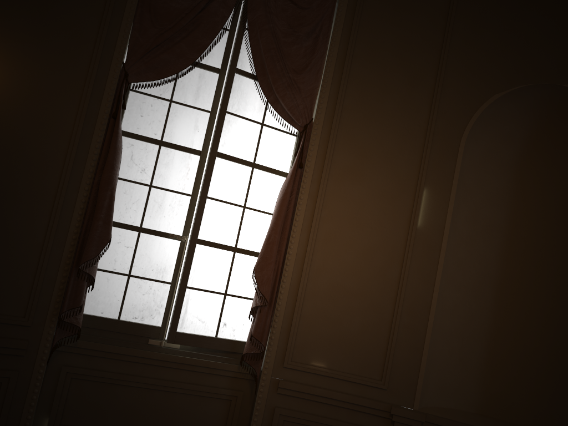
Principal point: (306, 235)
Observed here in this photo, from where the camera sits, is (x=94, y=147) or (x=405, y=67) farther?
(x=405, y=67)

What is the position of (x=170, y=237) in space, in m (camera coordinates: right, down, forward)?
(-0.95, 0.01, 3.42)

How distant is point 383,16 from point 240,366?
8.85 feet

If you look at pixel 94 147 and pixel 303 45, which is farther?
pixel 303 45

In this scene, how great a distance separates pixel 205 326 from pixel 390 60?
229 cm

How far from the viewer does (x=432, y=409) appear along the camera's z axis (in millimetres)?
3297

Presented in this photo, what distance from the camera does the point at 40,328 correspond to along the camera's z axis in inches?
116

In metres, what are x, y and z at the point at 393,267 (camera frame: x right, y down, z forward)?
(0.59, 0.22, 3.32)

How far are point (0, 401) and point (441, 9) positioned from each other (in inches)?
150

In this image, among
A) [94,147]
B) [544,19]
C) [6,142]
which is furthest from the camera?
[544,19]

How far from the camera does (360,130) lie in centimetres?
345

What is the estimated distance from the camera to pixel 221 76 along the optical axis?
355cm

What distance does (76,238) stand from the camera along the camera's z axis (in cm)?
302

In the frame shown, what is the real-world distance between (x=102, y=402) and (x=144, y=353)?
42 cm

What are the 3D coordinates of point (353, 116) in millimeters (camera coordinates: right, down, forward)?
(327, -843, 3468)

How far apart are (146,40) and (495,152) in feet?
8.37

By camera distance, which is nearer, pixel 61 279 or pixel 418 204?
pixel 61 279

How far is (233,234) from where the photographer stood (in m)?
3.48

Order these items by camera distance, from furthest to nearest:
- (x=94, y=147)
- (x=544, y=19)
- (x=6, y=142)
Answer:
(x=544, y=19), (x=94, y=147), (x=6, y=142)

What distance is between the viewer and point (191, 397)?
11.2ft

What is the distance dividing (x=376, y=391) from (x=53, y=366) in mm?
2114

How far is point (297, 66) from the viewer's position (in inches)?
137

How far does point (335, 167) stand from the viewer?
11.2 feet
